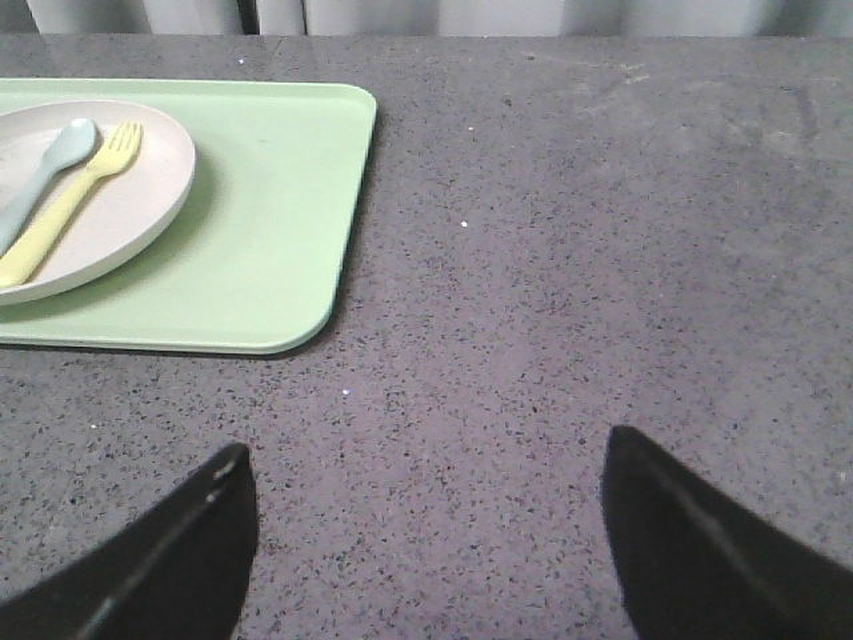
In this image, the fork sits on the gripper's left.
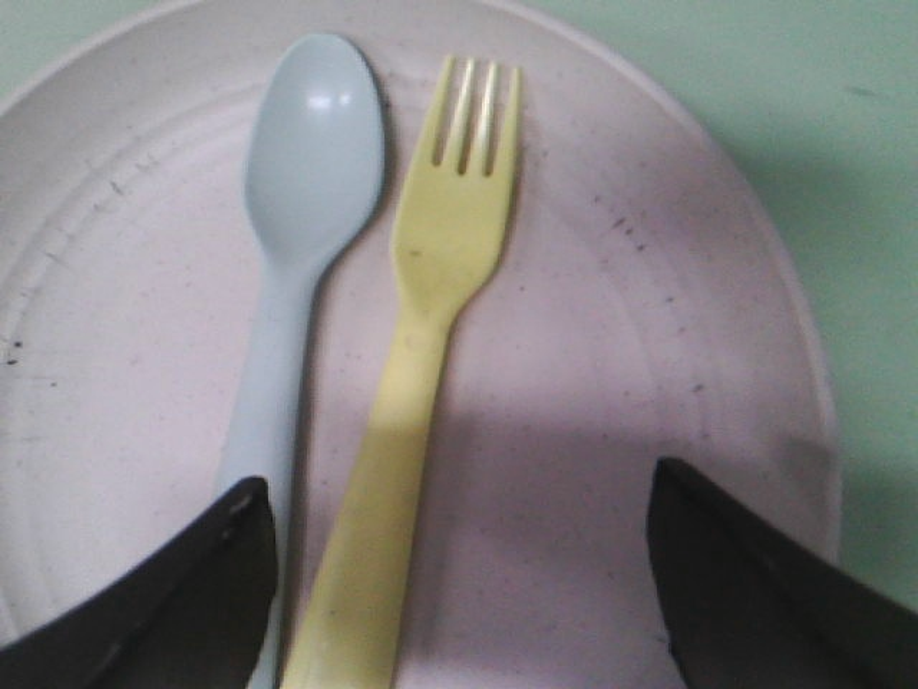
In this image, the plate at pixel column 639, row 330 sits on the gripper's right.
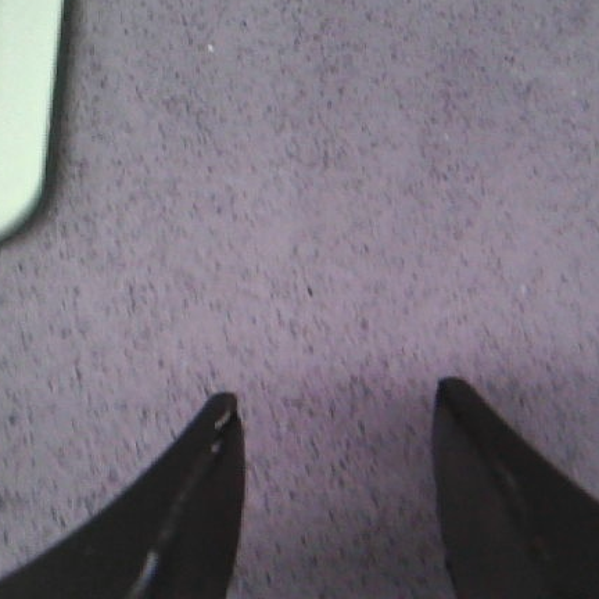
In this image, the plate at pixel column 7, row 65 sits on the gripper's left.
